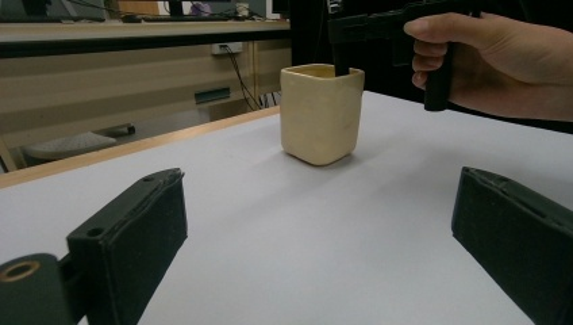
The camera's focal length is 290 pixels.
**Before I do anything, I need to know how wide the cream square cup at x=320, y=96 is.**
99 mm

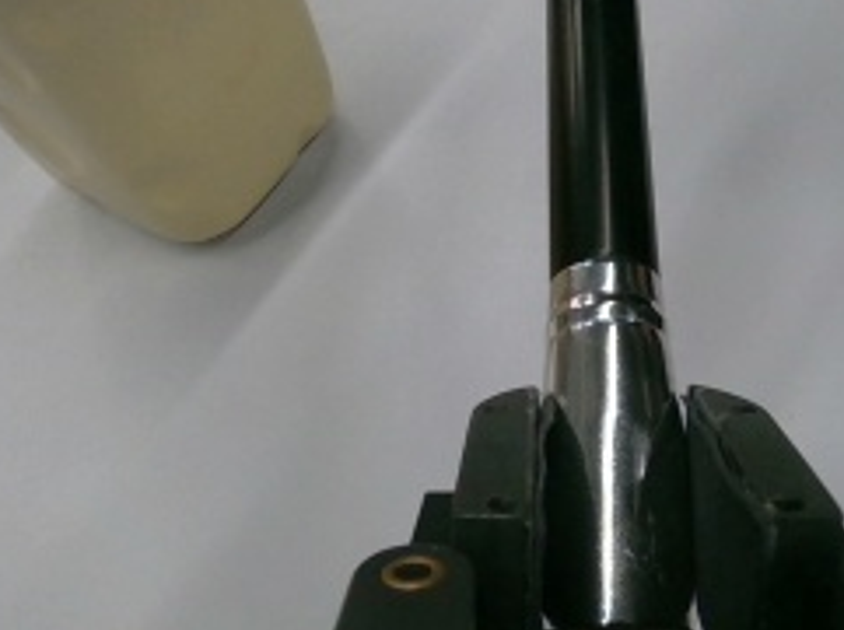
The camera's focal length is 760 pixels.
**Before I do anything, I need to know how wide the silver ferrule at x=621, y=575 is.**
15 mm

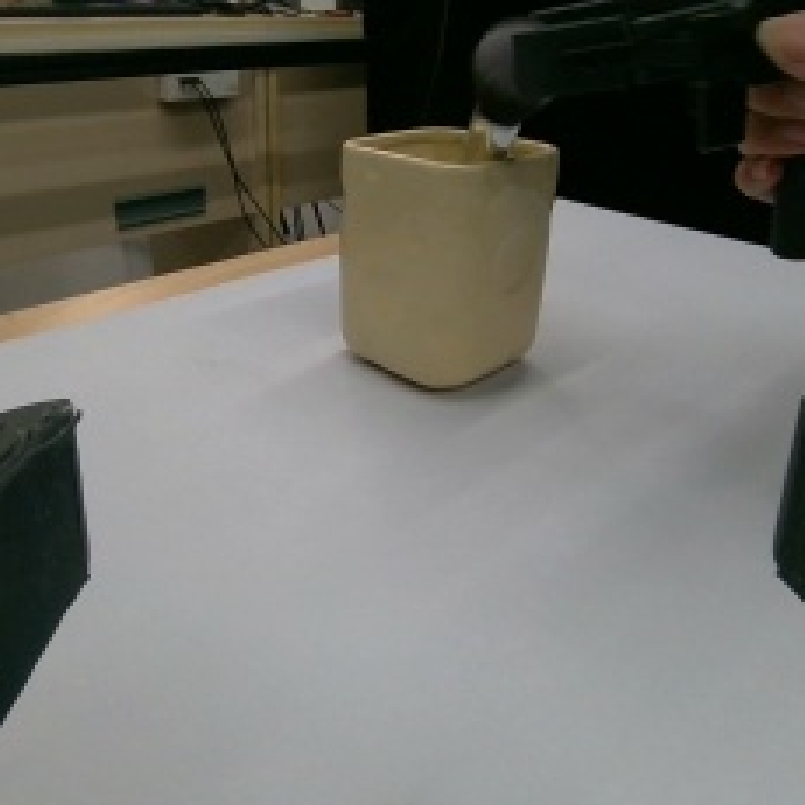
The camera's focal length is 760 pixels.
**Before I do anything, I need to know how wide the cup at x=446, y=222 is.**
98 mm

